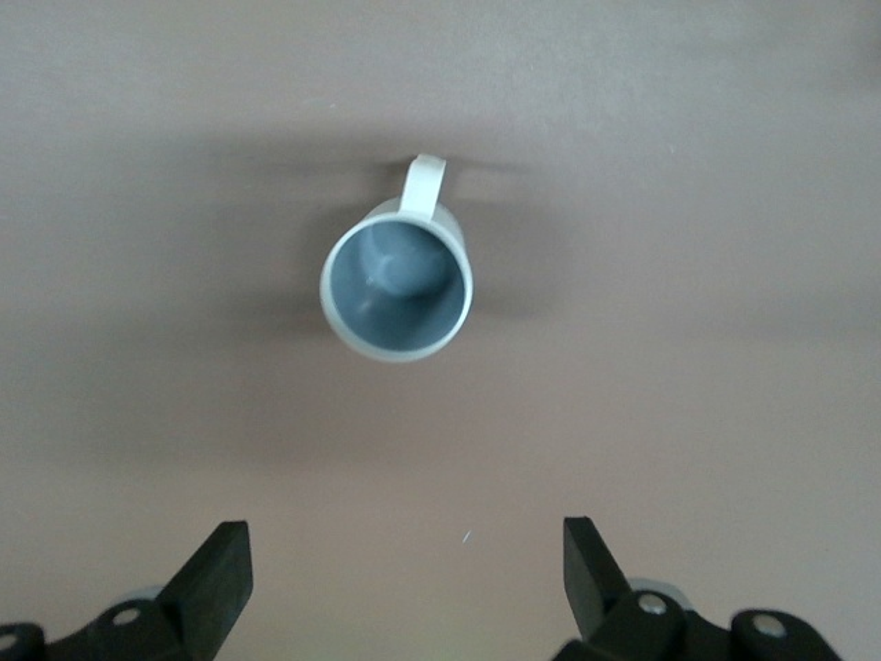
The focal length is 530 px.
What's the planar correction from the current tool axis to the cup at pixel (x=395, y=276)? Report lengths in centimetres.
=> You'd move 2.1 cm to the left and 7.4 cm up.
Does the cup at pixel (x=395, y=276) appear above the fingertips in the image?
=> Yes.
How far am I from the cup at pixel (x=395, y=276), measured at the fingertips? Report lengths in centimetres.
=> It's 23.7 cm.
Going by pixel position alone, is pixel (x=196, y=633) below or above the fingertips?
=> Pixel (x=196, y=633) appears below the fingertips in the image.
